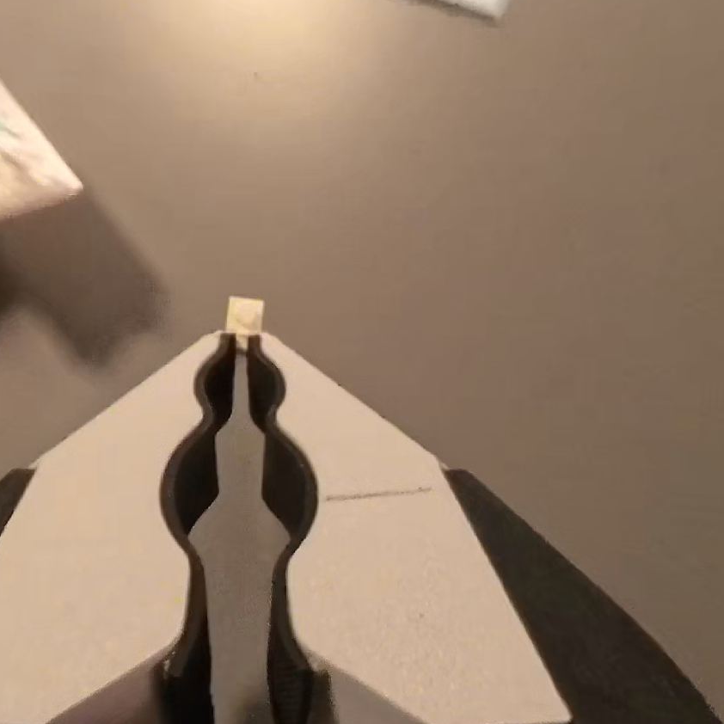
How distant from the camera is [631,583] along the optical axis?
6.41 inches

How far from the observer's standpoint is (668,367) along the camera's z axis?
0.611 feet

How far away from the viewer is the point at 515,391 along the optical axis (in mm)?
178

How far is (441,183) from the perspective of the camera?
0.660 feet

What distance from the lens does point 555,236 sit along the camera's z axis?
198 mm

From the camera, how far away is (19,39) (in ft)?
0.668
